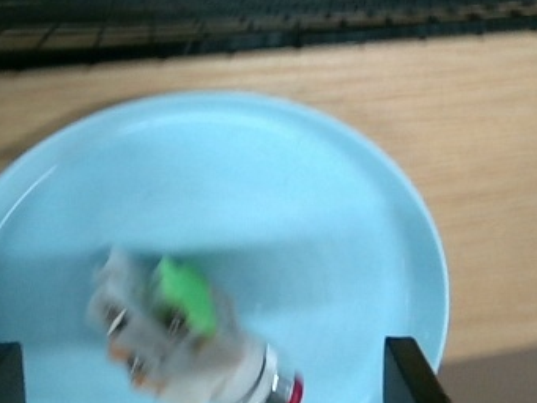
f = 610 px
Q1. my fingertips and the plate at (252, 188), less than 30 mm apart? (yes/no)
A1. No

